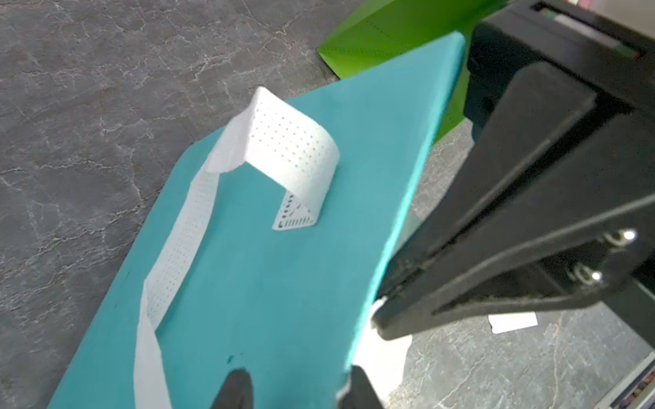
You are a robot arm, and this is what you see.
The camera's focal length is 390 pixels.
Input: Please report the distance between the lens and the white strap handle near 292,150. (Unit: cm)
Output: It's about 11.8 cm away.
Input: Which one is farther, camera-wise: point 530,370 or point 276,377?
Output: point 530,370
Input: What's the distance to point 216,61 from the camera position? (Unit: cm)
Output: 34.1 cm or so.
Input: Which one is deeper in the image, point 487,231 or point 34,314?
Output: Point 34,314.
